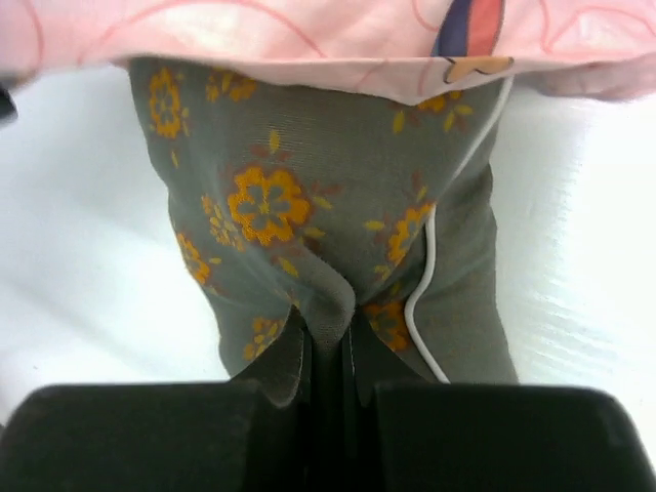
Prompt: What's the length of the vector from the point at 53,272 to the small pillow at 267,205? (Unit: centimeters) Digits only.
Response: 25.3

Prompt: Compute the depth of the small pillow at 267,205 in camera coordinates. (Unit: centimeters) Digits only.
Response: 13.3

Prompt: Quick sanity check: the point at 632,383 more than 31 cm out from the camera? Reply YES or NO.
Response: NO

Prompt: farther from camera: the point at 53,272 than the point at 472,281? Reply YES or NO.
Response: YES

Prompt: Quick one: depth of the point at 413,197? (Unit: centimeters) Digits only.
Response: 13.9

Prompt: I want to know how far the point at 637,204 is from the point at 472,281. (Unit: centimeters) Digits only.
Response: 6.6

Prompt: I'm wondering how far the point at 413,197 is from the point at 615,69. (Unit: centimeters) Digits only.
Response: 8.3

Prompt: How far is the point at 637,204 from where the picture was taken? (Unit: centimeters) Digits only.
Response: 14.5

